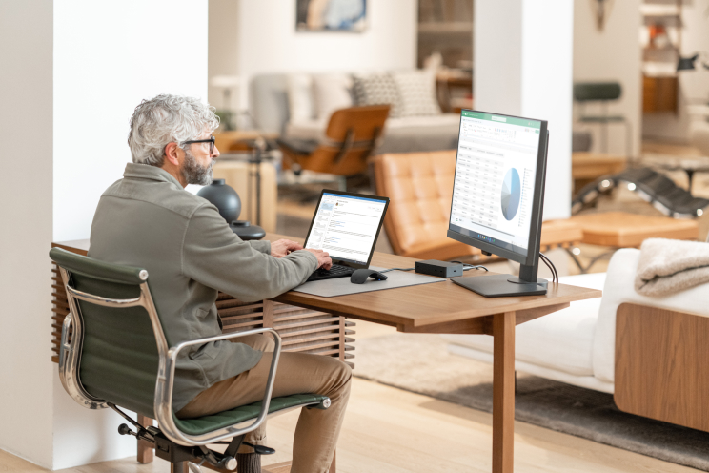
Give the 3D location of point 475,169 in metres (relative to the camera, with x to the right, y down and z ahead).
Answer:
(0.32, -0.18, 4.32)

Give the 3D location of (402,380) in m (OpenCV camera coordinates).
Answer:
(0.21, 0.64, 7.22)

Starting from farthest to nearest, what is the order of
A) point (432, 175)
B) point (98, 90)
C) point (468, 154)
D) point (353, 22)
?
1. point (353, 22)
2. point (432, 175)
3. point (98, 90)
4. point (468, 154)

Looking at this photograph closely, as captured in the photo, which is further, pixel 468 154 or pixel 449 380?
pixel 449 380

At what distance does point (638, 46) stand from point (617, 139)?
1271 millimetres

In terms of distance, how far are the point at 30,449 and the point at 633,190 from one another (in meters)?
5.64

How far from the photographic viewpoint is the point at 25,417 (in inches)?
226

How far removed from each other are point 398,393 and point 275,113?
11.1 metres

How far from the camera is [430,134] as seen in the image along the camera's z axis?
16.8m

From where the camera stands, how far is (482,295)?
4005mm

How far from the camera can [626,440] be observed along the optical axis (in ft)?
19.1

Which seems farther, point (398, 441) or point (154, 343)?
point (398, 441)

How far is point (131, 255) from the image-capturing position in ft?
12.6

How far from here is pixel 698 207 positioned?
33.3 feet

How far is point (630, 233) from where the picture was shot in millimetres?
8953

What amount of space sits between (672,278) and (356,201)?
1277 millimetres

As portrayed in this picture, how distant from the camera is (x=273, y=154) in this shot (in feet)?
56.6

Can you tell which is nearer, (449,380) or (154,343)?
(154,343)

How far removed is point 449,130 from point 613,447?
1151 cm

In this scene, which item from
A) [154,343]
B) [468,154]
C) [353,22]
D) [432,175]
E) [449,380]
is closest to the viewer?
[154,343]

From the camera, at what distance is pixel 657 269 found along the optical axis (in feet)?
17.7

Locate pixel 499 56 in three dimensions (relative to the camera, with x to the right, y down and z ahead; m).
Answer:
(0.83, -1.02, 9.24)

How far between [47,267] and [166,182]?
63.2 inches
